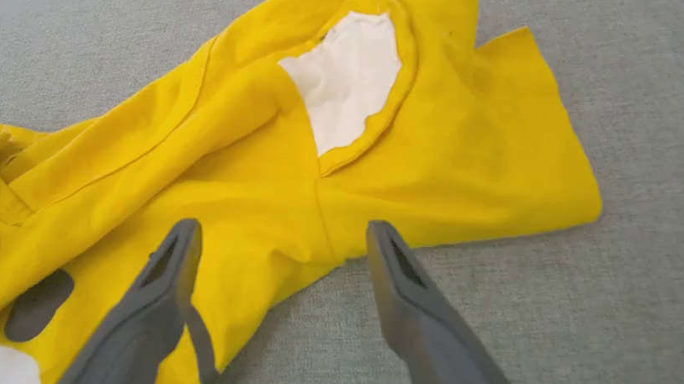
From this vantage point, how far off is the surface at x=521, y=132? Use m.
0.163 metres
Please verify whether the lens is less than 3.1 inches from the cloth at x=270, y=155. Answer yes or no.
No
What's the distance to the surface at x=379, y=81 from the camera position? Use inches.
6.4 inches
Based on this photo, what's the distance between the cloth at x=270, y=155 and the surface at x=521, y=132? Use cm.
9.7 centimetres
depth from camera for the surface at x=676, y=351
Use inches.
5.7 inches
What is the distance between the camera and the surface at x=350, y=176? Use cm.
15.7 centimetres
